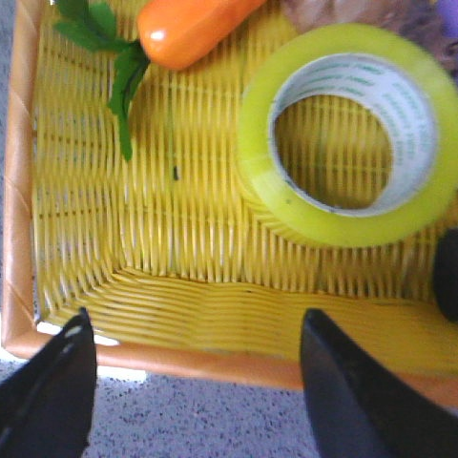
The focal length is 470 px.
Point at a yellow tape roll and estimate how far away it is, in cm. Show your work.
Position in the image: (358, 62)
Opposite edges: (347, 246), (359, 25)
Span in pixels = sqrt((359 - 347)^2 + (246 - 25)^2) = 221 px
Actual span: about 11.3 cm
Distance = focal length * actual span / span in pixels = 470 * 11.3 / 221 = 24.0 cm
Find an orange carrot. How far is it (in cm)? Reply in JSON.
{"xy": [180, 31], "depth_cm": 25.2}
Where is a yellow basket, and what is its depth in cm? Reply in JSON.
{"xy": [150, 242], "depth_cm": 27.3}
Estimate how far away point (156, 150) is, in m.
0.280
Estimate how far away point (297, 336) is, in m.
0.221
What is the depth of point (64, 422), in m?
0.090
